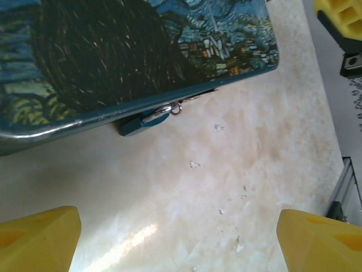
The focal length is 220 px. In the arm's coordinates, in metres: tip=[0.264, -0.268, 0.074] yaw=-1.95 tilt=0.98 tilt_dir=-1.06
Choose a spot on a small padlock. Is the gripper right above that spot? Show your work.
Small padlock: at (148, 120)
Where the gripper would land: (111, 210)
Error right in the image ≈ 0.003 m
Error up in the image ≈ 0.052 m
Image right, in the arm's axes = (cos(yaw), sin(yaw)) = (cos(-1.95), sin(-1.95)) = (-0.370, -0.929)
Image up, in the arm's axes = (-sin(yaw), cos(yaw)) = (0.929, -0.370)
Move = error right × image right + error up × image up = 0.003 × (-0.370, -0.929) + 0.052 × (0.929, -0.370) = (0.047, -0.022) m
New position = tip + move = (0.264, -0.268) + (0.047, -0.022) = (0.311, -0.290) m
Distance to move = √(0.047² + (-0.022)²) = 0.052 m
Lined up (within 0.02 m)? 0.052 ≥ 0.02, so no
